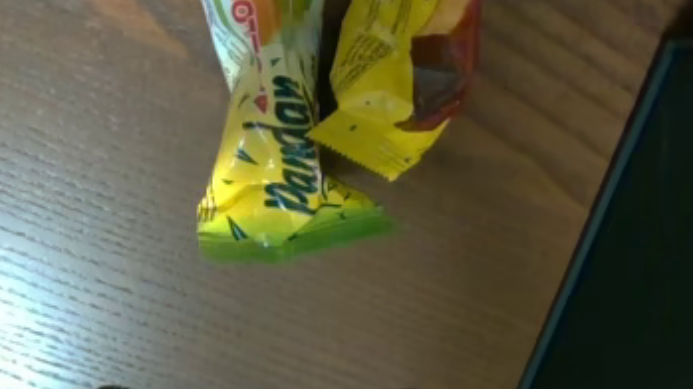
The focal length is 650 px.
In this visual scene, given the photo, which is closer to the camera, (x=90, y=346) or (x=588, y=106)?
(x=90, y=346)

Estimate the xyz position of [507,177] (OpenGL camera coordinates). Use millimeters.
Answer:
(56, 6, -241)

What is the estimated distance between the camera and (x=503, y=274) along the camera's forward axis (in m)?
0.246

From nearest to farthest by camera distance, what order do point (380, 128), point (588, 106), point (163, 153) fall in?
point (380, 128)
point (163, 153)
point (588, 106)

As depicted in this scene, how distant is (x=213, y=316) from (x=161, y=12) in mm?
103

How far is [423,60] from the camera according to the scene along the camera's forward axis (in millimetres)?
188

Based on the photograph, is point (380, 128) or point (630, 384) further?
point (630, 384)

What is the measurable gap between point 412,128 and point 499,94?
0.060 metres

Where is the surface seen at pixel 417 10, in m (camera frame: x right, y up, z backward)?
(0.020, 0.053, -0.192)

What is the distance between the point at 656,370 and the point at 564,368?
0.126 feet

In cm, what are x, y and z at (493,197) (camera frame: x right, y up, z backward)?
(5.1, -0.1, -24.0)

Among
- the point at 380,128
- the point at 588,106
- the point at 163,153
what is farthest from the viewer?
the point at 588,106

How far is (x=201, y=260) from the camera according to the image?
0.705 ft

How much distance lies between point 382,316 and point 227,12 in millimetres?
120

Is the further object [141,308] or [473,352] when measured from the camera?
[473,352]

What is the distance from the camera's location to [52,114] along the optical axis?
0.638 ft

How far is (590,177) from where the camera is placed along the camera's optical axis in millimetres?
250

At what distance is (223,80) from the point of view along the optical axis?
8.19 inches

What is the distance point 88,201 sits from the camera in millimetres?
202

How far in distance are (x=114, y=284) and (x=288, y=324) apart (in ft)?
0.203

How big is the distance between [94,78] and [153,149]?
30mm

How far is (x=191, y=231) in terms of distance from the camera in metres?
0.212

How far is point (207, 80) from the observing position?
207 millimetres
